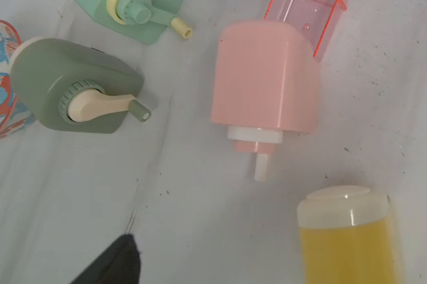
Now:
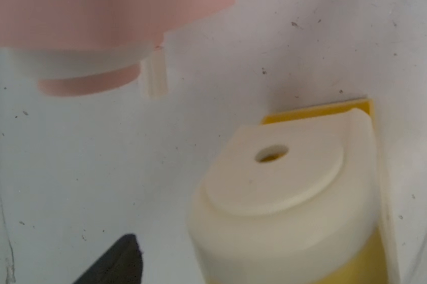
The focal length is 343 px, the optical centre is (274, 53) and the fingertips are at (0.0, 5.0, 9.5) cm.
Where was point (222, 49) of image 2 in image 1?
[303, 160]
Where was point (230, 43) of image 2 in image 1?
[308, 158]
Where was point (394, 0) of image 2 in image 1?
[402, 140]
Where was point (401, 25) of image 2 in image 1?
[406, 155]
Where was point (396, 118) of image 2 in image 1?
[406, 211]
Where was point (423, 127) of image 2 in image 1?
[423, 217]
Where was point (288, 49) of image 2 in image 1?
[342, 164]
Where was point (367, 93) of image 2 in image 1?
[388, 193]
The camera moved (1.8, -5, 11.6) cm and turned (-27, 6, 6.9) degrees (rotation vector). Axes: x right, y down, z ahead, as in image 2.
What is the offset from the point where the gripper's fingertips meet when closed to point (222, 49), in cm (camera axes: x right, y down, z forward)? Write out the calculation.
In image 1: (303, 160)
Lens distortion: small, but non-square pixels can throw off triangulation
Depth: about 14.7 cm
Right of the camera = (x - centre x) * depth / focal length = (222 - 274) * 14.7 / 343 = -2.2 cm
Down from the camera = (y - centre y) * depth / focal length = (49 - 53) * 14.7 / 343 = -0.2 cm
From the fingertips = (right, down, depth) - fingertips = (-2.2, -0.2, 14.7) - (0.0, 5.0, 9.5) = (-2.2, -5.2, 5.2) cm
Is that point where the fingertips would close? no
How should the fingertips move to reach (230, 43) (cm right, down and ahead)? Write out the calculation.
In image 1: (308, 158)
Lens distortion: small, but non-square pixels can throw off triangulation
Depth: about 14.6 cm
Right of the camera = (x - centre x) * depth / focal length = (230 - 274) * 14.6 / 343 = -1.9 cm
Down from the camera = (y - centre y) * depth / focal length = (43 - 53) * 14.6 / 343 = -0.4 cm
From the fingertips = (right, down, depth) - fingertips = (-1.9, -0.4, 14.6) - (0.0, 5.0, 9.5) = (-1.9, -5.4, 5.1) cm
Is that point where the fingertips would close? no
